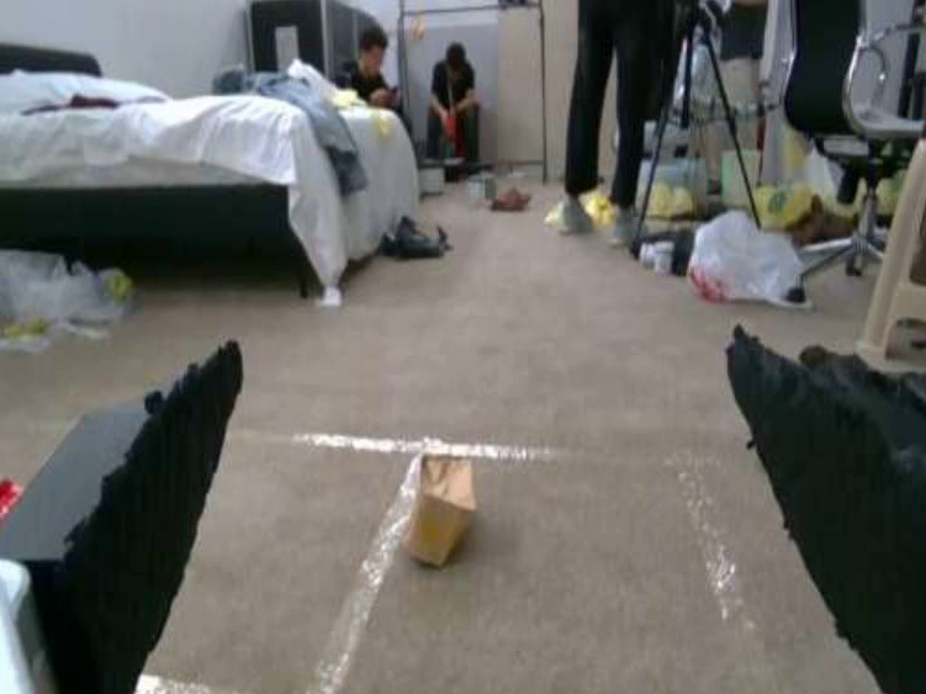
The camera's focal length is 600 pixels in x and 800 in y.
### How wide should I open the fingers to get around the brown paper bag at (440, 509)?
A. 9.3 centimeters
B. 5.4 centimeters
A

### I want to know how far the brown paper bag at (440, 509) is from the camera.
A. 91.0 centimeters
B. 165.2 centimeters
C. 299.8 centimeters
A

